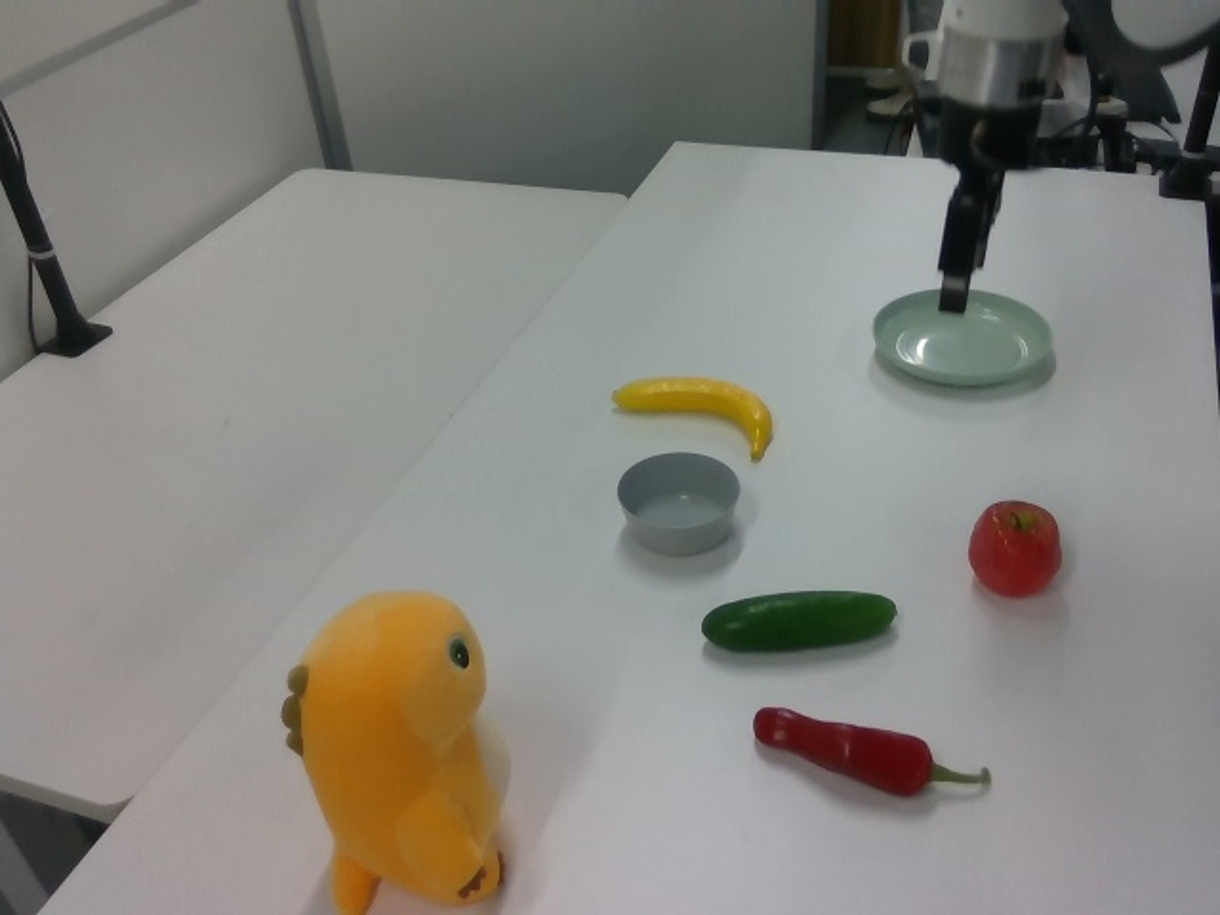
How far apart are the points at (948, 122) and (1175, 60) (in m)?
0.184
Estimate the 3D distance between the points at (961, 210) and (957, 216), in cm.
0.5
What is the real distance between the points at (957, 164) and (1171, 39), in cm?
19.7
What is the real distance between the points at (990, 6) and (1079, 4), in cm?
8.9
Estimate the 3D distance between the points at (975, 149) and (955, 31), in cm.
8.9
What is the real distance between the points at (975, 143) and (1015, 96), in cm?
4.7
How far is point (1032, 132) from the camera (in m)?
0.902
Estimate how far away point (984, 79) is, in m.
0.865
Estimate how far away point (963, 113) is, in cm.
89.8
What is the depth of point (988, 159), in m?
0.903
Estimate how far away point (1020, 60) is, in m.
0.852
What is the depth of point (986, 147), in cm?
89.8
